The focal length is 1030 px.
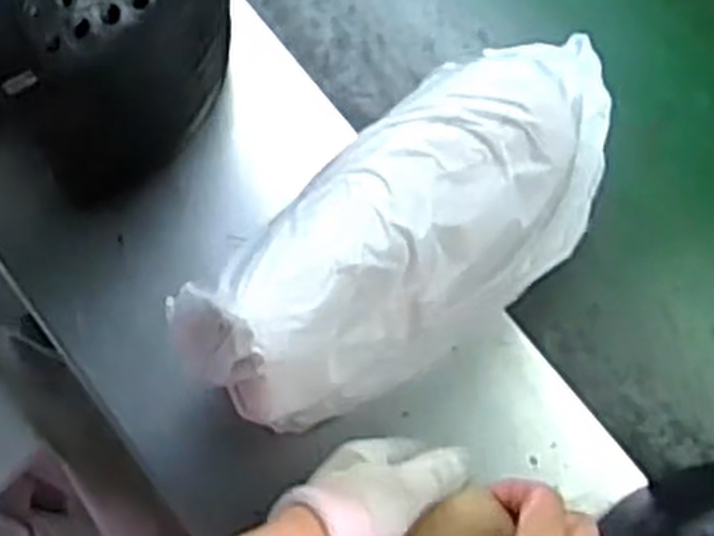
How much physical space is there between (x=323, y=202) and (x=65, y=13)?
152 millimetres

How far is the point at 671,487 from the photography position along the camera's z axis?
65.6 cm

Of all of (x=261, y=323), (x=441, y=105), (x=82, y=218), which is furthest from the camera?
(x=82, y=218)

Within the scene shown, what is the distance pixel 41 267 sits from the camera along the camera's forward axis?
0.653 metres

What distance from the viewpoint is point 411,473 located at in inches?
19.56

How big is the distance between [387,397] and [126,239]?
0.195 m

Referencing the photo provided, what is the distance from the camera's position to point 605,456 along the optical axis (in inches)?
25.04

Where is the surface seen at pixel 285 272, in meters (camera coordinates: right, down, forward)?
(-0.032, 0.002, 0.466)

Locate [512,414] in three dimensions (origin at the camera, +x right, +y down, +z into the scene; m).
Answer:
(0.096, 0.091, 0.648)

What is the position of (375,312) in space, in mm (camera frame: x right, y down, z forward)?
(9, 21, 503)

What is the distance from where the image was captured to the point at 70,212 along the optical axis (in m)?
0.653

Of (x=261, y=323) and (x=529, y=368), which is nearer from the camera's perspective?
(x=261, y=323)

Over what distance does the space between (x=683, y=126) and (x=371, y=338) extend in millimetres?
329

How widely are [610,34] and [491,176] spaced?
10.31 inches

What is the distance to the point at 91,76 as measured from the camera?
53.1cm

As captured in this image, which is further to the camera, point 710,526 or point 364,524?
point 710,526

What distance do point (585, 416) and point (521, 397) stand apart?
4.0 cm

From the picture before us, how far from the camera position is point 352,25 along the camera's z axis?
28.63 inches

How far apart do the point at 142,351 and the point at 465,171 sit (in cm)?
26.1

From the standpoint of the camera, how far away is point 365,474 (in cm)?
48.7

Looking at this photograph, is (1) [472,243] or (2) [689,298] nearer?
(1) [472,243]

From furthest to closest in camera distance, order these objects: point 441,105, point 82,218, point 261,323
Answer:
1. point 82,218
2. point 441,105
3. point 261,323

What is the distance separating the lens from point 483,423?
2.121 ft
